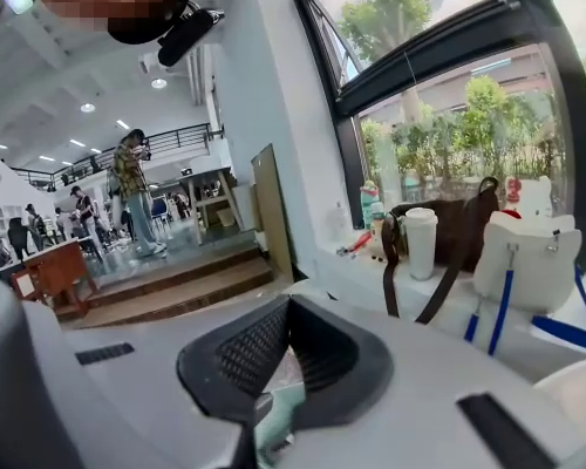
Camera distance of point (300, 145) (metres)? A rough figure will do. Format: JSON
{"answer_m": 0.74}
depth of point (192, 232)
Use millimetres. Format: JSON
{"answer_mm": 2666}
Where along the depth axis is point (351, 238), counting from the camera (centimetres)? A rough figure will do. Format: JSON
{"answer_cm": 83}
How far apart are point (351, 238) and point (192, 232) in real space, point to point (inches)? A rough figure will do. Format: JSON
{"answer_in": 104}
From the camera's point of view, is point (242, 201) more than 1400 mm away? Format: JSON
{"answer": true}
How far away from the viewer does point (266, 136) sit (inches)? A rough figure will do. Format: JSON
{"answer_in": 40}
